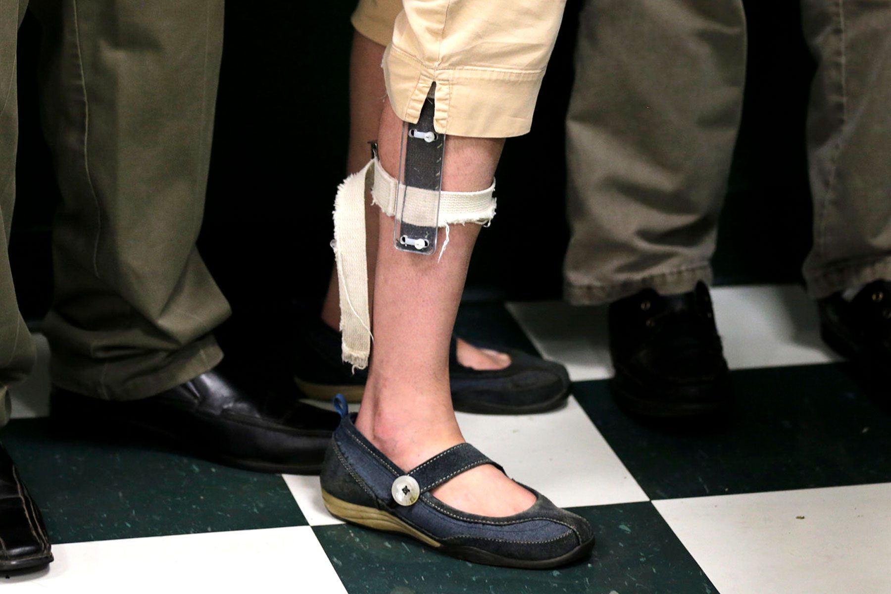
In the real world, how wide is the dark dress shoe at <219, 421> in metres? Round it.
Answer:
0.1
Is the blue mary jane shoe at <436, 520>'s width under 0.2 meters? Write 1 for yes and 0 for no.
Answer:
1
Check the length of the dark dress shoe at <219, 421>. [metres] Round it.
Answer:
0.3
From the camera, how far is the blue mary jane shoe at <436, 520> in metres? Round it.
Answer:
1.4
